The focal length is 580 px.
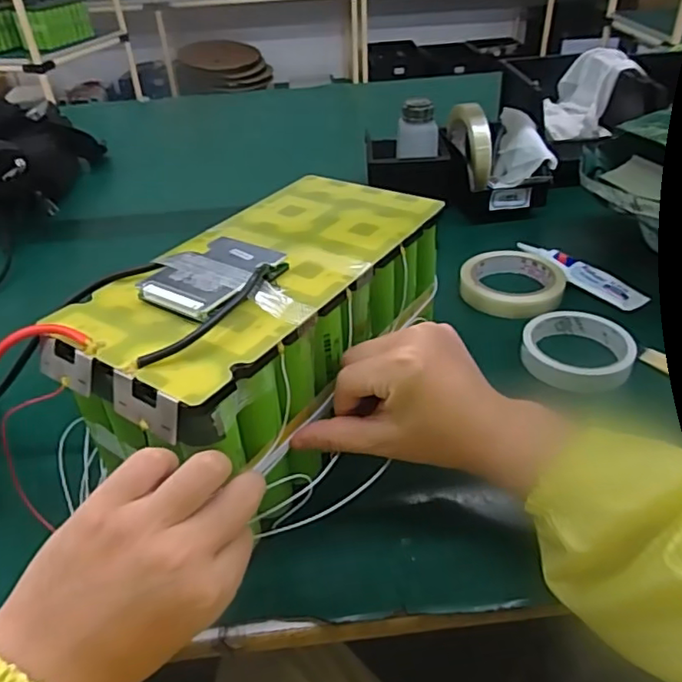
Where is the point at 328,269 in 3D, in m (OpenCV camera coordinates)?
(-0.008, -0.047, 0.379)

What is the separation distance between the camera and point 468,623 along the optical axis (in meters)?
0.341

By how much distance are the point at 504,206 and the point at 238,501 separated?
1.835ft

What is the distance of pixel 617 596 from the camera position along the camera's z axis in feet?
0.995

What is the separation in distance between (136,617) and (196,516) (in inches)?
1.82

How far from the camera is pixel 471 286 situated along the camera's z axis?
0.585 meters

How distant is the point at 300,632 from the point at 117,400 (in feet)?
0.558

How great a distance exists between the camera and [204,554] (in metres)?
0.255

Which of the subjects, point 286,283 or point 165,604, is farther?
point 286,283

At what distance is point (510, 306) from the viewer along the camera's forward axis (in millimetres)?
561

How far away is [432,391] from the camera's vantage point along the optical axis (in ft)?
1.064

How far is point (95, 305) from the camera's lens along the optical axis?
35.9 centimetres

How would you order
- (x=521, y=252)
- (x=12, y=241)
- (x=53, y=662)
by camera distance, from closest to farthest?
(x=53, y=662) < (x=521, y=252) < (x=12, y=241)

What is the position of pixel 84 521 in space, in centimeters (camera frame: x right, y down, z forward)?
(-11.4, 8.0, 25.7)

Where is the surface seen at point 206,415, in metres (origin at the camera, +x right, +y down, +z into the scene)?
(-0.067, 0.037, 0.288)

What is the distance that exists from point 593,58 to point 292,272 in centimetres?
75.4

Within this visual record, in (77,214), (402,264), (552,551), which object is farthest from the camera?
(77,214)

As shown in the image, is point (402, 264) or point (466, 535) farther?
point (402, 264)

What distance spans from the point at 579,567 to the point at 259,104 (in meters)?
1.127

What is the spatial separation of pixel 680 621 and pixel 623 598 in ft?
0.087

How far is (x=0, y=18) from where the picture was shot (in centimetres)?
200.7

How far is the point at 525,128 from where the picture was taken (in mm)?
729

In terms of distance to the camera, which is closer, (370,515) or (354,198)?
(370,515)
